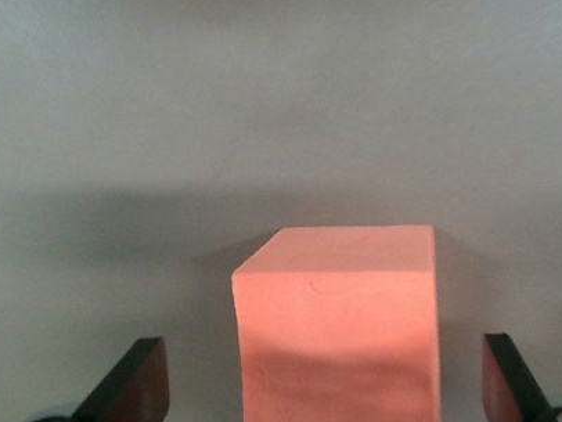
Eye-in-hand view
* **Camera frame vertical offset sign from the gripper's centerline for the orange block near x=335, y=303:** up
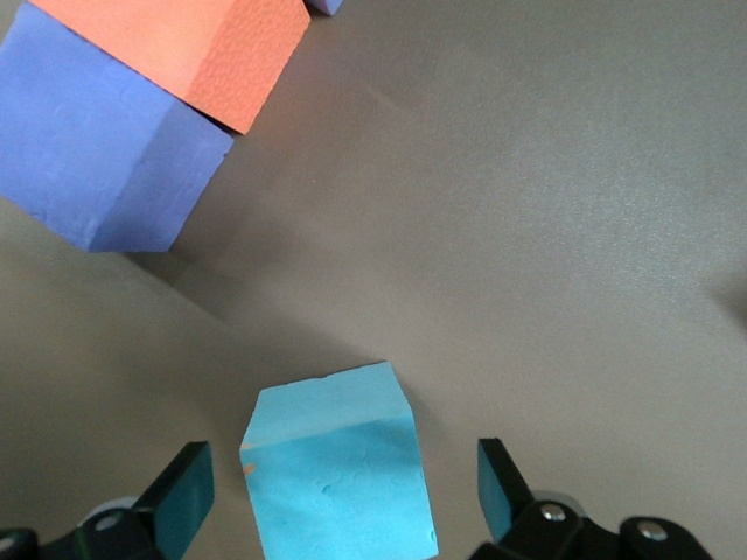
* **Camera frame vertical offset sign from the gripper's centerline for the orange block near x=218, y=53:** up
